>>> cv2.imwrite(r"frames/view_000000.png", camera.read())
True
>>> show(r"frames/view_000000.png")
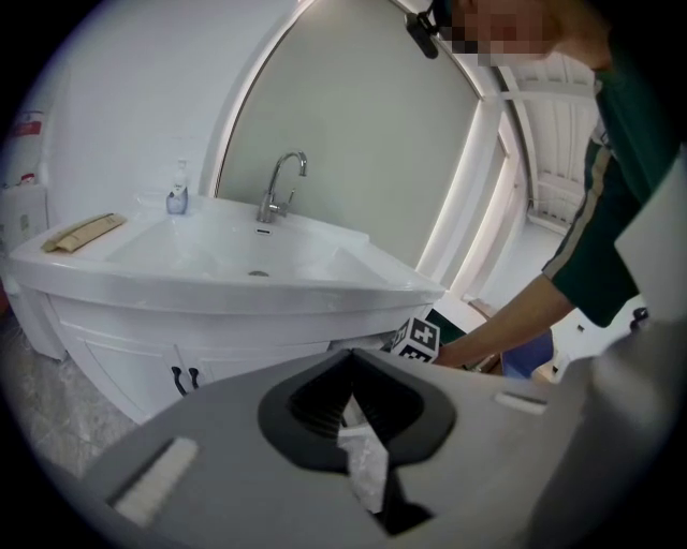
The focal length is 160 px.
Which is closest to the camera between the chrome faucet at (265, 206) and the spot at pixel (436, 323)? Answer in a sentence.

The chrome faucet at (265, 206) is in front.

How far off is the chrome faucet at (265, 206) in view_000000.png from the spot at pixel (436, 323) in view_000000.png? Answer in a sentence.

I get 77.5 centimeters.

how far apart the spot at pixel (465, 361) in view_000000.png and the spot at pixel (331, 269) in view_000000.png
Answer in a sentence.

The distance is about 50.9 centimeters.

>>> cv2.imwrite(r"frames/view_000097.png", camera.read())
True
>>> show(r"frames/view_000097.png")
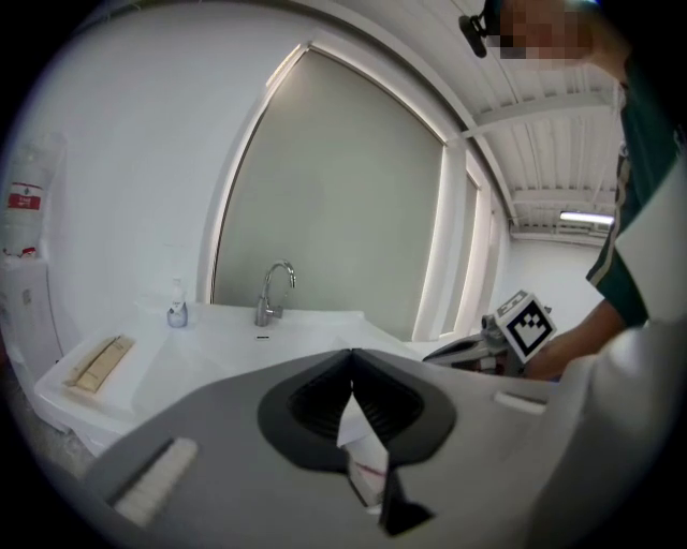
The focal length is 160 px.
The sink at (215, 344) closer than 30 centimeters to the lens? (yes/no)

No

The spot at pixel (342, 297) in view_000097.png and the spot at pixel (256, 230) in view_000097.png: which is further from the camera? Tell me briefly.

Looks like the spot at pixel (342, 297) in view_000097.png.

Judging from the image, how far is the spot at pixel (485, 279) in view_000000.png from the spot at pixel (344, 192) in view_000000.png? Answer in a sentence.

My estimate is 290.0 centimeters.

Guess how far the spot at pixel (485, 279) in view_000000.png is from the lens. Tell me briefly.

230.4 centimeters.

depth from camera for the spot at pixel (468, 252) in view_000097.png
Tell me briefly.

Estimated at 182.0 centimeters.

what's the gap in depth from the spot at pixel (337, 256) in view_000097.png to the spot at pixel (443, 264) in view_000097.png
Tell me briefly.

By about 40.4 centimeters.

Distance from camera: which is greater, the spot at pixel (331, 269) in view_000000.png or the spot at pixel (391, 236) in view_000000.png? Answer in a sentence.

That would be the spot at pixel (391, 236) in view_000000.png.

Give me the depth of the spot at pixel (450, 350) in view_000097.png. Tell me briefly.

23.3 centimeters, roughly.

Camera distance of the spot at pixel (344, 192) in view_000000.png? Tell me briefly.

Around 80.0 centimeters.

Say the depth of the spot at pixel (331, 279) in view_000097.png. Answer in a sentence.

It's roughly 89.0 centimeters from the lens.

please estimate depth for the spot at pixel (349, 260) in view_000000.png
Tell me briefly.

Roughly 57.3 centimeters from the viewpoint.

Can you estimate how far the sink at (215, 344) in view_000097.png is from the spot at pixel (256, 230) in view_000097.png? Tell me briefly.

49.7 centimeters or so.

